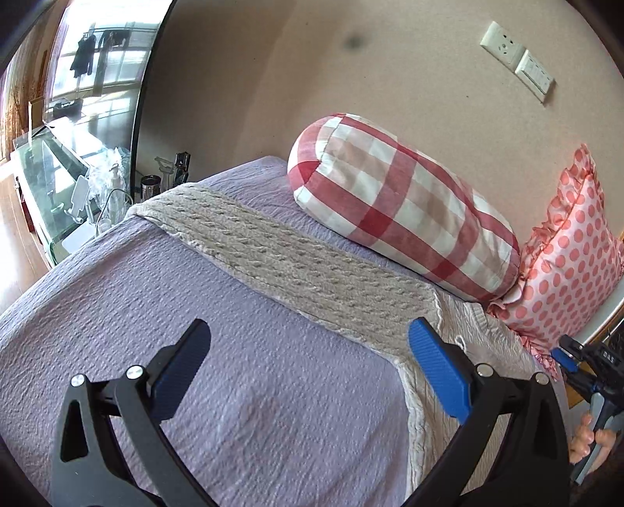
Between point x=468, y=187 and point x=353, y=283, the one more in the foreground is point x=353, y=283.
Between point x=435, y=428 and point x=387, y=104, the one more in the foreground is point x=435, y=428.
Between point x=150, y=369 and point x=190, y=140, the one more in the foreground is point x=150, y=369.
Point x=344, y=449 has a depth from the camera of 12.7 cm.
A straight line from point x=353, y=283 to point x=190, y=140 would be 50.4 cm long.
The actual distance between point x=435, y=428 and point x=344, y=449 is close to 9.7 cm.
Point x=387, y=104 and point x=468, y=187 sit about 20.7 cm from each other.
